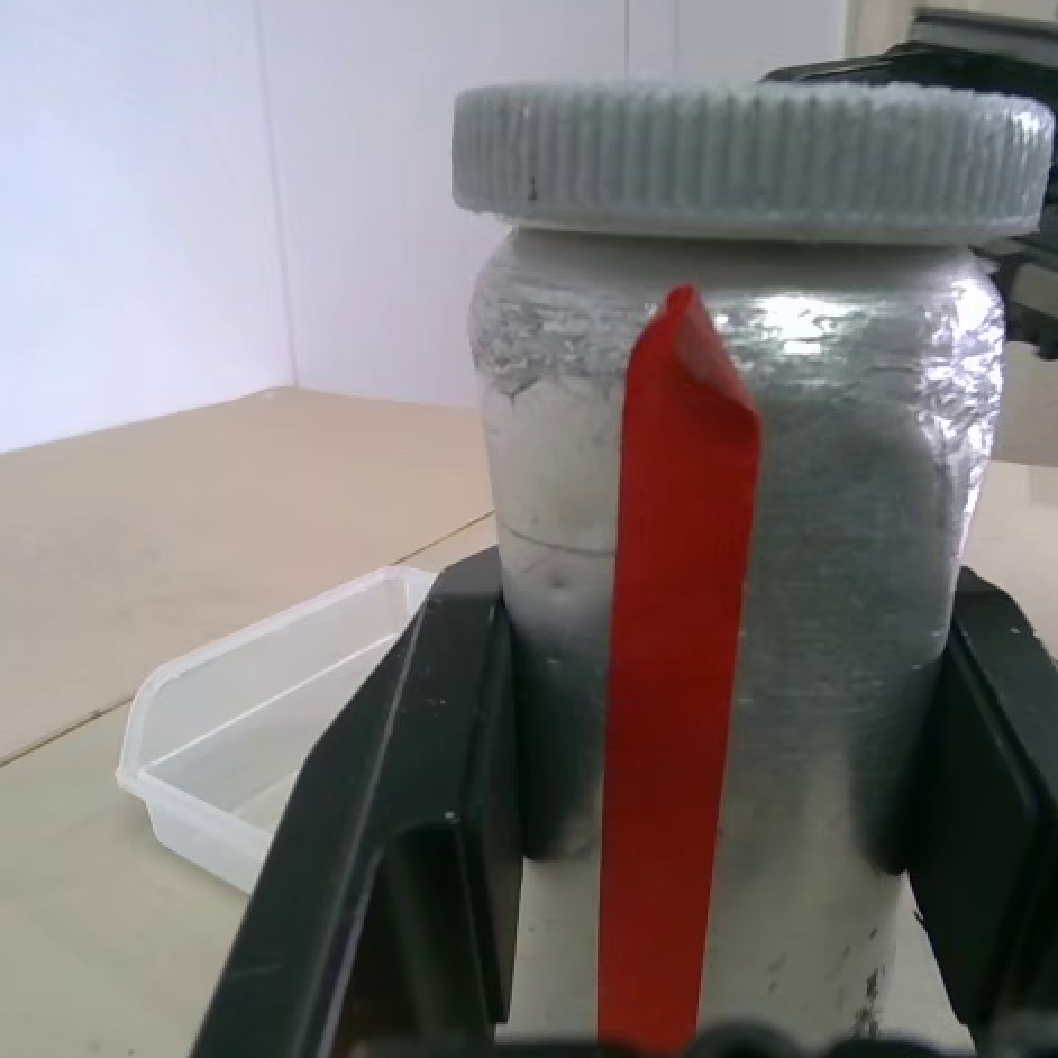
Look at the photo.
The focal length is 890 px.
### How long is it, the ridged grey lid? Tell me briefly.
around 0.044 meters

### Please report the distance between the lens and the ridged grey lid. Answer in a sentence.
It's 0.057 meters away.

